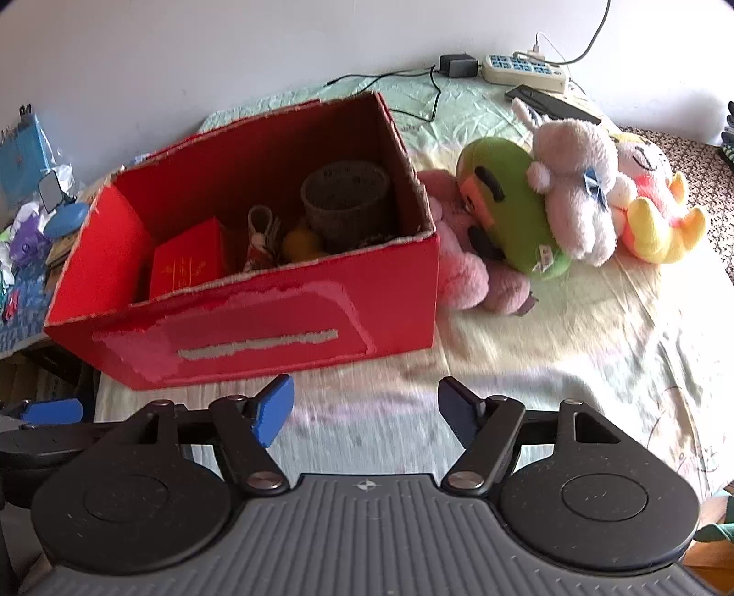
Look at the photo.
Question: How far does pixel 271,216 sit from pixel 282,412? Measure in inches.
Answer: 9.7 inches

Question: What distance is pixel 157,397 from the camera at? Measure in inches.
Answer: 10.7 inches

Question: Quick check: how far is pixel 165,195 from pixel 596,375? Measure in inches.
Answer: 17.7 inches

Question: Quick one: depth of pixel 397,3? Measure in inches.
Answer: 18.1 inches

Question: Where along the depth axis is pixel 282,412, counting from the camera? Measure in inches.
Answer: 4.3 inches

